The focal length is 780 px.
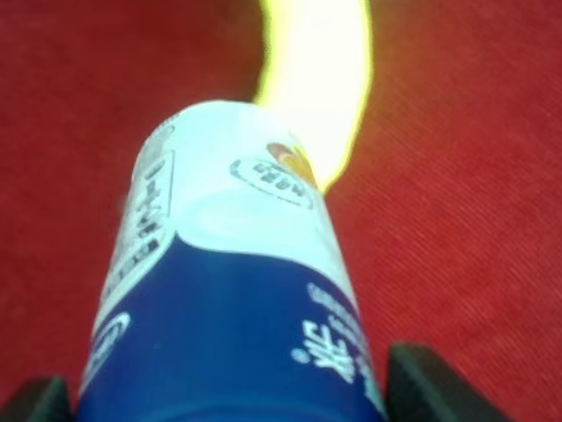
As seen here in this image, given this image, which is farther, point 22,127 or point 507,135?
point 22,127

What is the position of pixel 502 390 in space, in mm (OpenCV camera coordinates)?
(109, 88, 384)

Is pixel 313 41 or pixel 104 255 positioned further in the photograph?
pixel 104 255

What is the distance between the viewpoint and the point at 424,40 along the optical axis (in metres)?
0.391

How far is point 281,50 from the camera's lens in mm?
370

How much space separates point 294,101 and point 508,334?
0.506 feet

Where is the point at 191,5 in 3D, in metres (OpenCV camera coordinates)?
(-0.046, -0.105, 0.409)

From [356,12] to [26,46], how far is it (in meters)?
0.179

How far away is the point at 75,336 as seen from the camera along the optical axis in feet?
1.387

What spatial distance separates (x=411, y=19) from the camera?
0.392 m

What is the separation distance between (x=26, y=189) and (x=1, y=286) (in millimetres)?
54

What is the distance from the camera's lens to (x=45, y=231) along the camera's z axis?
42.5 cm

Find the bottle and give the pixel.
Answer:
[230,318]

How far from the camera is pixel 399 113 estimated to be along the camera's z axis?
0.393 meters

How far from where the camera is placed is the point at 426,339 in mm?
391

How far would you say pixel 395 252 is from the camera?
39.4 cm
